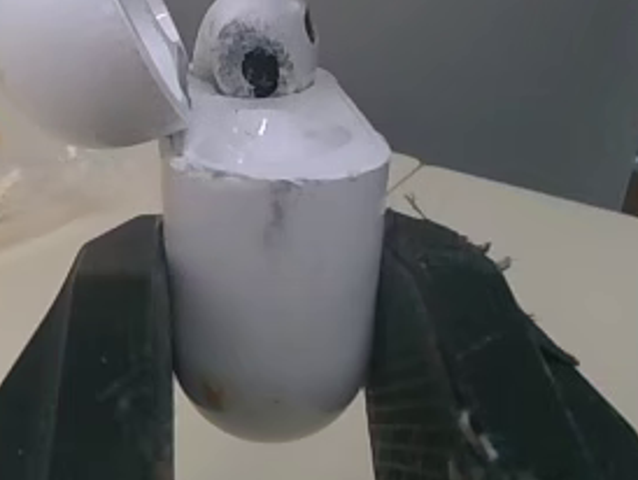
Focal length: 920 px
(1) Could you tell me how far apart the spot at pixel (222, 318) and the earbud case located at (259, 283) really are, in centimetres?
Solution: Roughly 0.5 centimetres in a straight line.
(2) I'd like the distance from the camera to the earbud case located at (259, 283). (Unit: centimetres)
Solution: The earbud case located at (259, 283) sits about 7.8 centimetres away.
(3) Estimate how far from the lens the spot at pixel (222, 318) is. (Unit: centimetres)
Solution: I'd estimate 8.0 centimetres.
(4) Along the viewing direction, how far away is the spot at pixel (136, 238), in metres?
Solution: The camera is 0.085 metres from the spot at pixel (136, 238).
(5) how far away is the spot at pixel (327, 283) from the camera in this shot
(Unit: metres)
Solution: Somewhere near 0.079 metres.
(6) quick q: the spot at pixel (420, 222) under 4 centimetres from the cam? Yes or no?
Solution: No.
